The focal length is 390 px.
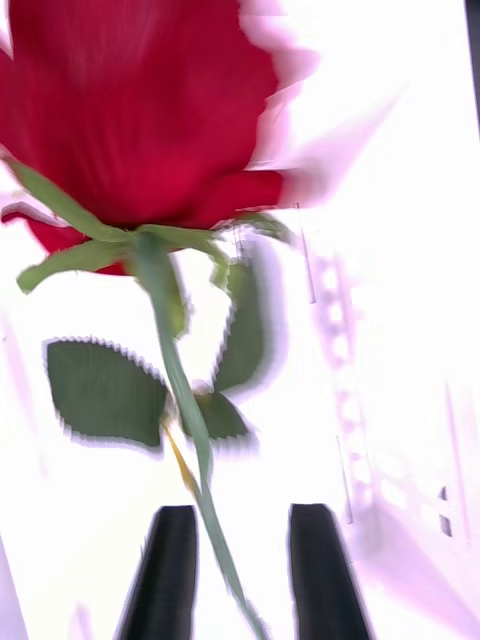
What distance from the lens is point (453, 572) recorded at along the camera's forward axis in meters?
0.237

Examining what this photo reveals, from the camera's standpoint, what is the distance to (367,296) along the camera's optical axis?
280 mm

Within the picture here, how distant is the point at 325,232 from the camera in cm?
28.8

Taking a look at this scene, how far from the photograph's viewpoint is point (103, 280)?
249 millimetres

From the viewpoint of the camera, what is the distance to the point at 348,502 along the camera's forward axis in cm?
30.4

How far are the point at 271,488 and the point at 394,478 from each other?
91mm

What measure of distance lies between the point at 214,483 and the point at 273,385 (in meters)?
0.081

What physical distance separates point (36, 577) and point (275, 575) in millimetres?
164

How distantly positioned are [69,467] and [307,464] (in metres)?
0.168

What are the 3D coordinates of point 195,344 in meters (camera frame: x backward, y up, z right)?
(-0.261, -0.015, -0.026)

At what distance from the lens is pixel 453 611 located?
0.761 feet

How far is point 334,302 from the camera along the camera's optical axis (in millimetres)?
289

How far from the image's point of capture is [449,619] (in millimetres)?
233

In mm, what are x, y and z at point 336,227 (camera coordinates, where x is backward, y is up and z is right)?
(-287, 69, 74)

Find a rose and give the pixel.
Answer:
(140, 111)
